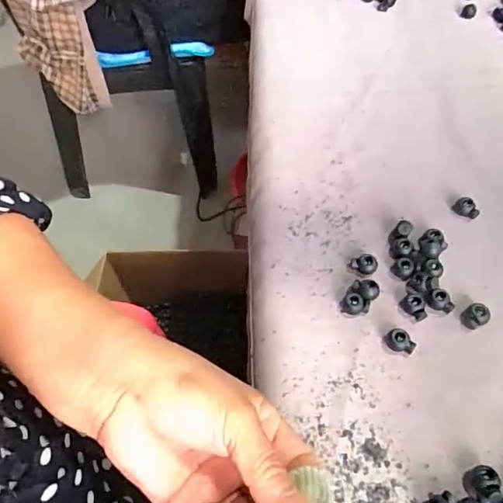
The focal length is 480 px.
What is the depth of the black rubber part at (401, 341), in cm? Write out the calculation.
Endpoints: (388, 331), (411, 354)
Actual size ≈ 2.2 cm
Apparent size = √((411 − 388)² + (354 − 331)²) = 33 px
Depth = focal length × actual size ÷ apparent size = 480 × 2.2 ÷ 33 = 32.0 cm
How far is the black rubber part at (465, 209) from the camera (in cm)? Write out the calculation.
Endpoints: (451, 210), (479, 210)
Actual size ≈ 2.3 cm
Apparent size = 479 − 451 = 28 px
Depth = focal length × actual size ÷ apparent size = 480 × 2.3 ÷ 28 = 39.4 cm
